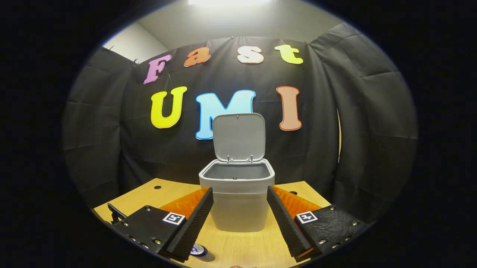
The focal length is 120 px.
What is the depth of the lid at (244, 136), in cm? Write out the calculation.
Actual size ≈ 18.8 cm
Edges: (213, 138), (264, 136)
Size in pixels = √((264 − 213)² + (138 − 136)²) = 51 px
Depth = focal length × actual size / size in pixels = 120 × 18.8 / 51 = 44.2 cm
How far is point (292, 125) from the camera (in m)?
0.639
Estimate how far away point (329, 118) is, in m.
0.589
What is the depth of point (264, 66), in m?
0.623
